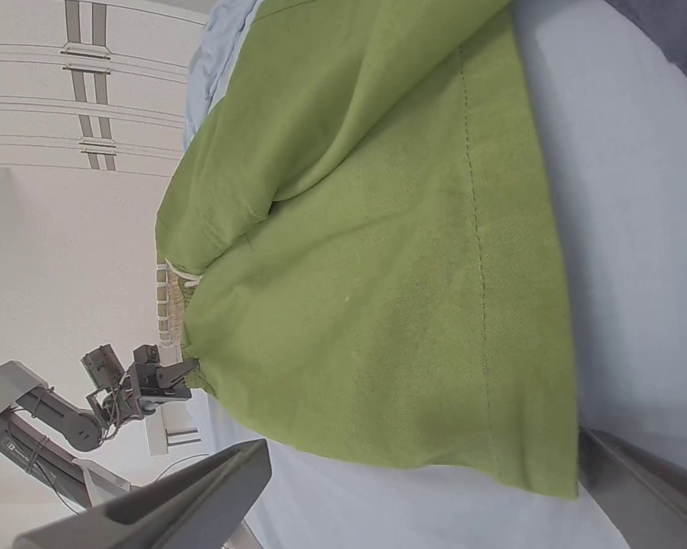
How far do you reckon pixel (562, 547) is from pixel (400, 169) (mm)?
Approx. 130 mm
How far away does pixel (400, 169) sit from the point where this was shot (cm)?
Approx. 11.5 cm
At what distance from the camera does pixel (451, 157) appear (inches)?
Approx. 3.7 in
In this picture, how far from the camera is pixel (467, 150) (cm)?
Approx. 8.8 cm
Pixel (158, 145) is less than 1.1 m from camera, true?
Nope
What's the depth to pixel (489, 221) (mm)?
Approx. 81 mm
